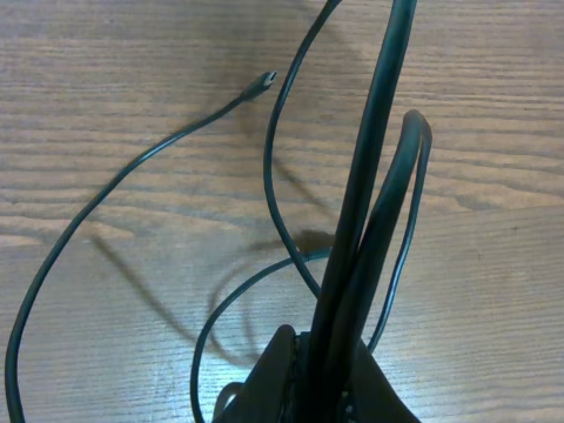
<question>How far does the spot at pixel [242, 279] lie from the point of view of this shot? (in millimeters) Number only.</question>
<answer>276</answer>
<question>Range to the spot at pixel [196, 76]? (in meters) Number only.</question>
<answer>0.282</answer>
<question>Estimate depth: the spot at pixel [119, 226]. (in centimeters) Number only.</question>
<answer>27.4</answer>
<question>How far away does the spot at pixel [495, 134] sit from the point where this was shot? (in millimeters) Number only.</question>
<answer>291</answer>
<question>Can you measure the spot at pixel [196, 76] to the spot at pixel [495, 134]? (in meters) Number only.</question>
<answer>0.235</answer>
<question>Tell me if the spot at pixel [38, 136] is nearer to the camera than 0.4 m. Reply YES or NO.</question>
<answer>YES</answer>
